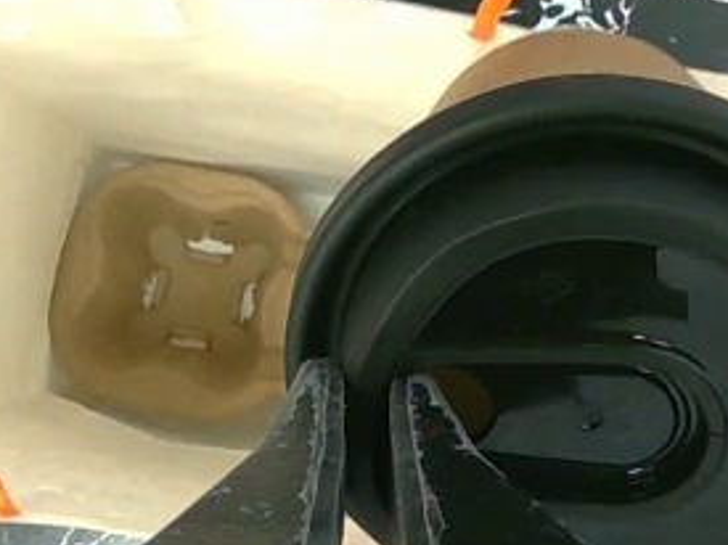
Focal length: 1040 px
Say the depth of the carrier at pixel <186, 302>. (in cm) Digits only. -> 48.8
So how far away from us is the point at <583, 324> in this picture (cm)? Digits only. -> 13.6
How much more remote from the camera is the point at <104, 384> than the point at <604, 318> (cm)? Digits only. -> 31.3
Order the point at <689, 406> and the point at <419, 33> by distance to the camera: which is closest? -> point at <689, 406>
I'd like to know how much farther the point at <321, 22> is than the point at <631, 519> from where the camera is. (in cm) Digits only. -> 10.7
